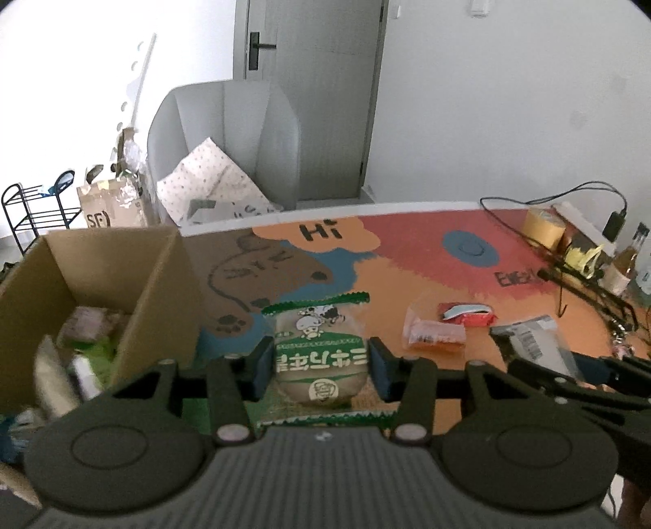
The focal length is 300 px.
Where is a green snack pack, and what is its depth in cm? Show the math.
Location: (322, 355)
Edges: (274, 358), (365, 345)
Apparent size = sqrt((365 - 274)**2 + (358 - 345)**2) = 92 px
True size ~ 4.3 cm
Depth = focal length * true size / apparent size = 300 * 4.3 / 92 = 14.0 cm
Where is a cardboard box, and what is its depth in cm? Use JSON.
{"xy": [138, 272], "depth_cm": 22.0}
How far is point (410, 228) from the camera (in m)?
0.434
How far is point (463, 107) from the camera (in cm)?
101.8
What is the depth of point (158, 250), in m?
0.209
